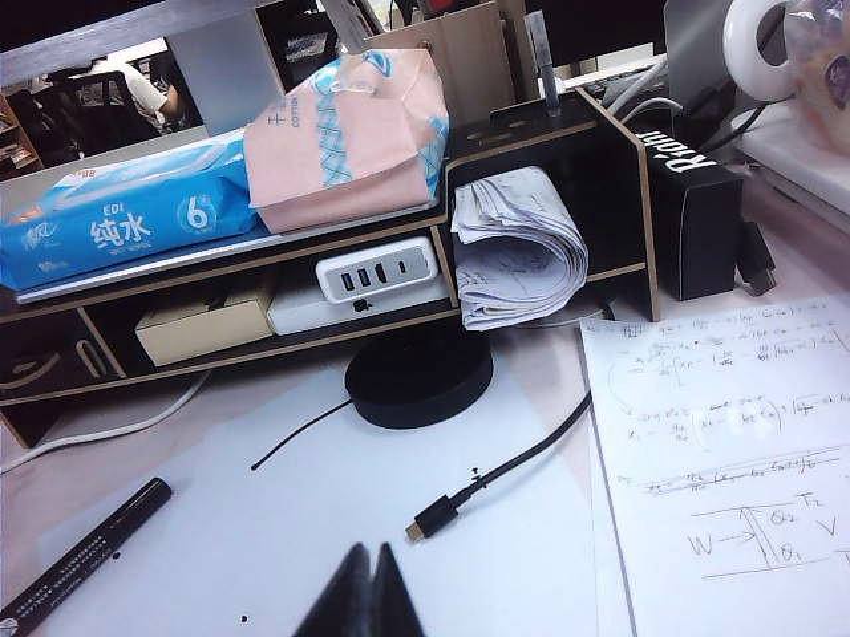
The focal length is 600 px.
the marker near (84, 555) offset from gripper (L/R):
18.4 centimetres to the left.
forward gap from the fingertips along the tool axis to the marker near (84, 555):
14.8 centimetres.
Up/down to aim the gripper at the marker near (84, 555) (camera frame):
Down.
